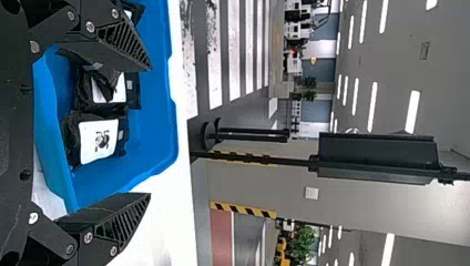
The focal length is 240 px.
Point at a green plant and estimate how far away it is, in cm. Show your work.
Location: (299, 249)
Endpoints: (290, 244), (312, 248)
Size in pixels = √((312 − 290)² + (248 − 244)²) = 22 px
Real size ≈ 98.4 cm
Distance = focal length × real size ÷ size in pixels = 240 × 98.4 ÷ 22 = 1073.5 cm
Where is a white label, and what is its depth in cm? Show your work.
Location: (99, 131)
Endpoints: (98, 120), (100, 158)
Size in pixels = √((100 − 98)² + (158 − 120)²) = 38 px
Real size ≈ 5.5 cm
Distance = focal length × real size ÷ size in pixels = 240 × 5.5 ÷ 38 = 34.7 cm
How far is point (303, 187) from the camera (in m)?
2.498
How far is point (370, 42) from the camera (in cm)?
653.3
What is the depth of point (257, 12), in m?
4.609
